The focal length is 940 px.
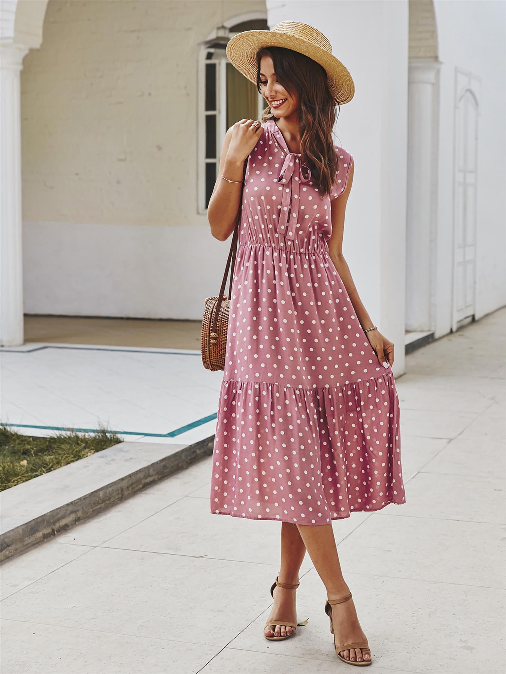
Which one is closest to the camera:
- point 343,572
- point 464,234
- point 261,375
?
point 261,375

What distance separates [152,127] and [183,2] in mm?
1396

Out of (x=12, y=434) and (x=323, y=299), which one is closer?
(x=323, y=299)

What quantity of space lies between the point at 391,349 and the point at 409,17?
703 centimetres

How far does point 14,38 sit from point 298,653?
7.06m

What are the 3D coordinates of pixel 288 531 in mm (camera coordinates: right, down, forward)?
(105, 578, 2785)

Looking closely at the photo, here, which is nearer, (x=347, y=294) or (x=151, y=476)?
(x=347, y=294)

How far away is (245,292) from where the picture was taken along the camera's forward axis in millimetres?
2660

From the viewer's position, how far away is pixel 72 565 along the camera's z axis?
3400 millimetres

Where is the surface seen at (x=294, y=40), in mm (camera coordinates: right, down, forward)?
(113, -806, 2543)

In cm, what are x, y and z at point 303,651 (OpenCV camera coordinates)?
(15, 91, 271)

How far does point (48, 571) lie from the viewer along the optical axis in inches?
132

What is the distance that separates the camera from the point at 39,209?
36.6 feet

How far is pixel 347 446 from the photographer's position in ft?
8.95

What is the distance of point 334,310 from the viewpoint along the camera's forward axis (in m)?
2.69

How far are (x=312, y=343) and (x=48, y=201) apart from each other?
8974mm

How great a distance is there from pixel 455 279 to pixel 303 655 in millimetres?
7856

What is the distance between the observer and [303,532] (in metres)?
2.61

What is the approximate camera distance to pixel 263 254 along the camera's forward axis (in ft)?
8.79

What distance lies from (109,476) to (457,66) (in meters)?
7.16

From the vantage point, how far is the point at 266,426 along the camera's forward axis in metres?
2.58

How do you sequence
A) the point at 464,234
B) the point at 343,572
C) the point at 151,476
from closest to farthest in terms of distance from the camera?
the point at 343,572
the point at 151,476
the point at 464,234

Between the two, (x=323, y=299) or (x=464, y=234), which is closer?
(x=323, y=299)
